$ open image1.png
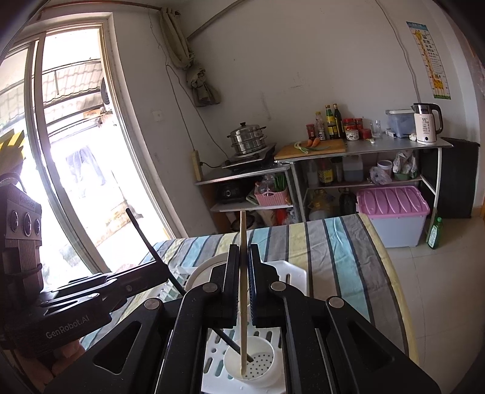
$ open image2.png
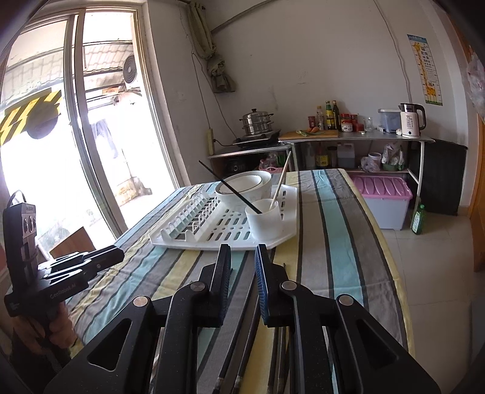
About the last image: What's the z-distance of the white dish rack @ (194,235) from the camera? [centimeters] 42.0
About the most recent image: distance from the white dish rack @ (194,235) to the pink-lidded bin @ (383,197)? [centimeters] 126.1
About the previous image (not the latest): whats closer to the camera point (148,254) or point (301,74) point (148,254)
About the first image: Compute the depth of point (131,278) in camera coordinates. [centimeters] 10.9
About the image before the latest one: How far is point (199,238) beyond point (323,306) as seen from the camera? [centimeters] 54.9
